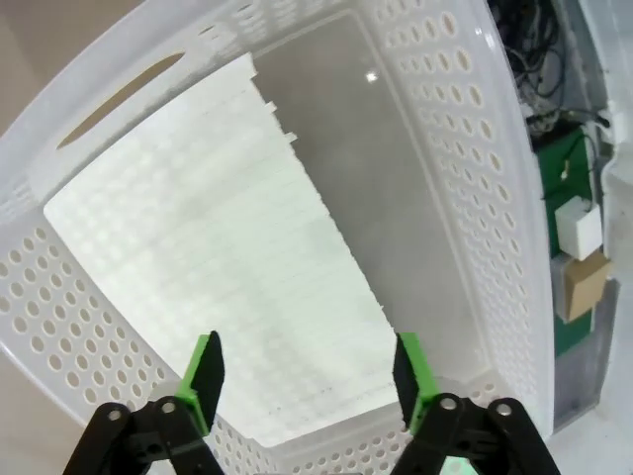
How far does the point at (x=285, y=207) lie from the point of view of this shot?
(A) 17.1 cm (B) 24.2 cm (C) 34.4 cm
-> A
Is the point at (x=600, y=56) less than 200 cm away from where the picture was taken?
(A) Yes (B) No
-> A
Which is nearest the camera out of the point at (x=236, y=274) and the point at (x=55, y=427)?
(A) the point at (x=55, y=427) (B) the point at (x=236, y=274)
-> B
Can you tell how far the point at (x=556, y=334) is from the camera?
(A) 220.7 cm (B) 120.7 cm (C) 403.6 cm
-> B
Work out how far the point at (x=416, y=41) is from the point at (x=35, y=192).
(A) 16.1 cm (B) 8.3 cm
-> A
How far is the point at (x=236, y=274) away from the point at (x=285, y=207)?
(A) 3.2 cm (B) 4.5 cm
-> B
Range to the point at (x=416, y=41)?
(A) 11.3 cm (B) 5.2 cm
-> A
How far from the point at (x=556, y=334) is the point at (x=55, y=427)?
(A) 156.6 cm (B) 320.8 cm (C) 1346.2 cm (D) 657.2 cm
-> A
